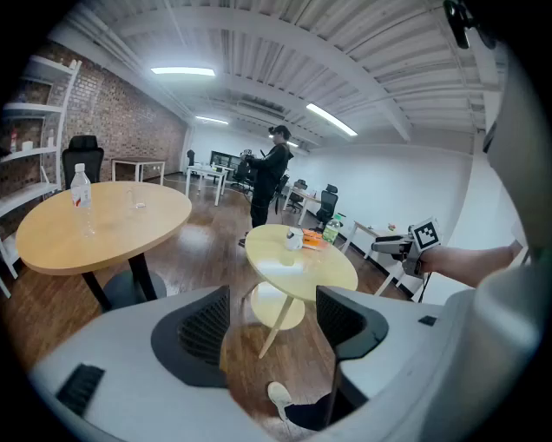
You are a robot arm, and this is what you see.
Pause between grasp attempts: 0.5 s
Distance of the surface at (269, 177) from camera < 0.7 m? (yes/no)
no
The surface at (269, 262) is how far from the camera?
0.49 m
Give me the depth of the surface at (205, 187).
3.98 m
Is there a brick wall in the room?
Yes, there is a brick wall on the left side of the room.
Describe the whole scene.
This is a wide fisheye view of an office-like room with a wooden floor, white ceiling beams and bright strip lights. Two round tables stand near the camera, with desks and black chairs farther back. A person in dark clothes is standing in the middle of the room, and someone's arm reaches in from the right.
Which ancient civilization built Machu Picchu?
The Inca
How much further away from here is the surface at (183, 146) than the table at pixel (301, 264)?
3.94 m
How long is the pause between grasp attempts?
0.5 s
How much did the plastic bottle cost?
I can't tell what the bottle cost from the photo.
